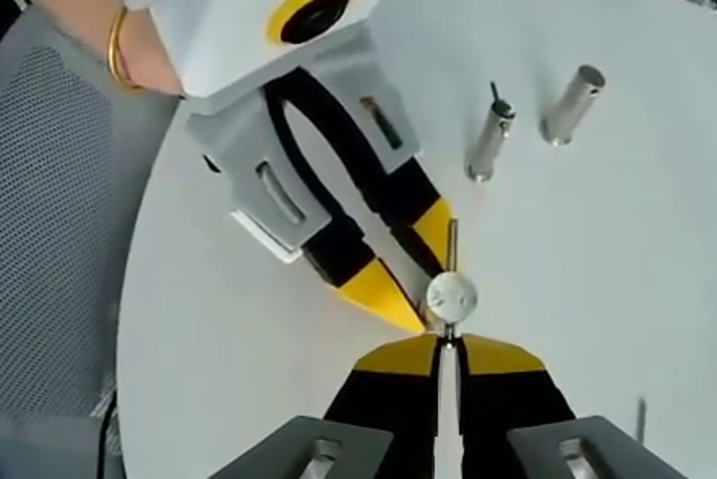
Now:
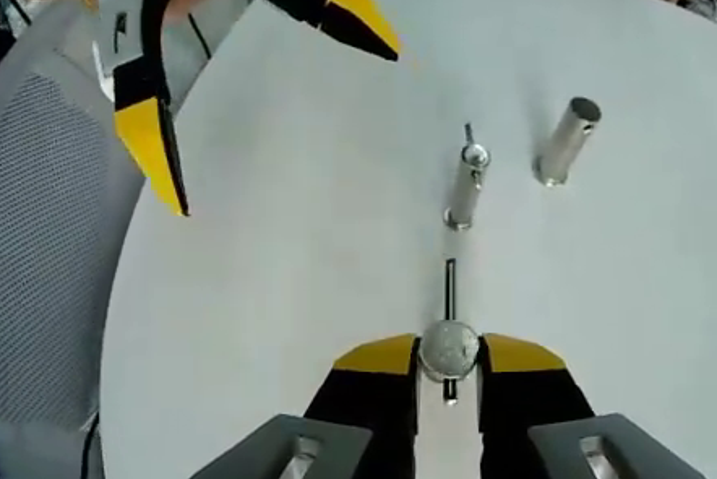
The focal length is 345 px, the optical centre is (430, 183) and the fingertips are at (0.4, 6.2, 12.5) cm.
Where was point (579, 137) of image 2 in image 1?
[586, 100]
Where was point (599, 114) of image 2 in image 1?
[603, 81]
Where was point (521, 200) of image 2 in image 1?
[530, 156]
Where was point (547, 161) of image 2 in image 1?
[553, 122]
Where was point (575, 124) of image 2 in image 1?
[583, 87]
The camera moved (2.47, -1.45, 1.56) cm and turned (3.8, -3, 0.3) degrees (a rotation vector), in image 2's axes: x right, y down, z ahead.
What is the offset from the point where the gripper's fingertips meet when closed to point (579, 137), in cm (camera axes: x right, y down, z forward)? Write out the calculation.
In image 1: (586, 100)
Lens distortion: too large to triangulate
Depth by eye ≈ 17.9 cm
Right of the camera ≈ 8.3 cm
Down from the camera ≈ -2.6 cm
Offset = (right, down, depth) - fingertips = (8.3, -2.6, 17.9) - (0.4, 6.2, 12.5) = (7.9, -8.8, 5.4) cm
Is that point where the fingertips would close? no
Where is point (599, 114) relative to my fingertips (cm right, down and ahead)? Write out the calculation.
In image 1: (603, 81)
Lens distortion: too large to triangulate
Depth by eye ≈ 17.0 cm
Right of the camera ≈ 9.2 cm
Down from the camera ≈ -3.8 cm
Offset = (right, down, depth) - fingertips = (9.2, -3.8, 17.0) - (0.4, 6.2, 12.5) = (8.8, -10.0, 4.5) cm
Is that point where the fingertips would close? no
